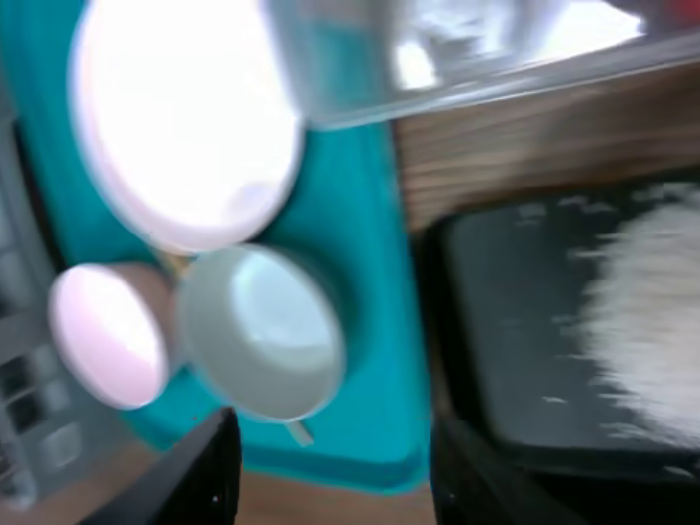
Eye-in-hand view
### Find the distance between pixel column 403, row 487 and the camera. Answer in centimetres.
32.5 cm

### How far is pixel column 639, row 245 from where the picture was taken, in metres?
0.232 m

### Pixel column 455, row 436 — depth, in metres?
0.080 m

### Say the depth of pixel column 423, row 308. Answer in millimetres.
289 mm

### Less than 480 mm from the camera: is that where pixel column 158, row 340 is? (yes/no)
yes

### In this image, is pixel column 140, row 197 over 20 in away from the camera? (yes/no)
no

